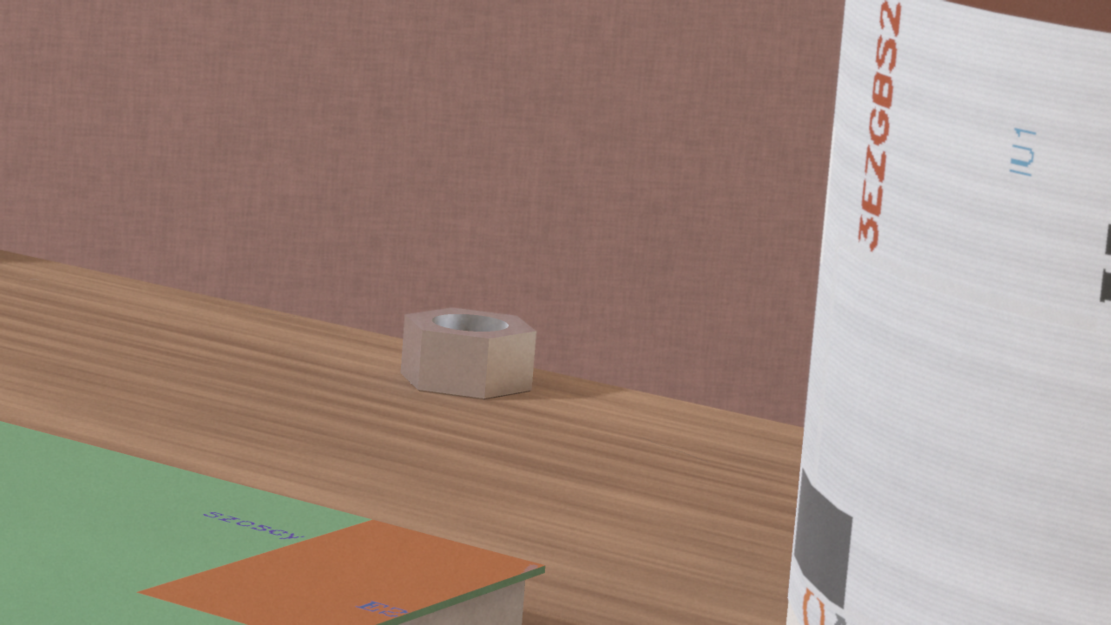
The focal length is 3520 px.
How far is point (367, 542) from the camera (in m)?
0.44
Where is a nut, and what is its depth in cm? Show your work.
Location: (468, 353)
Opposite edges: (402, 348), (533, 358)
Apparent span = sqrt((533 - 402)**2 + (358 - 348)**2) = 131 px
True span ~ 2.2 cm
Depth = focal length * true span / apparent span = 3520 * 2.2 / 131 = 59.1 cm
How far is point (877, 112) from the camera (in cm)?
30.5
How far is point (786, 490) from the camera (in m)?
0.53
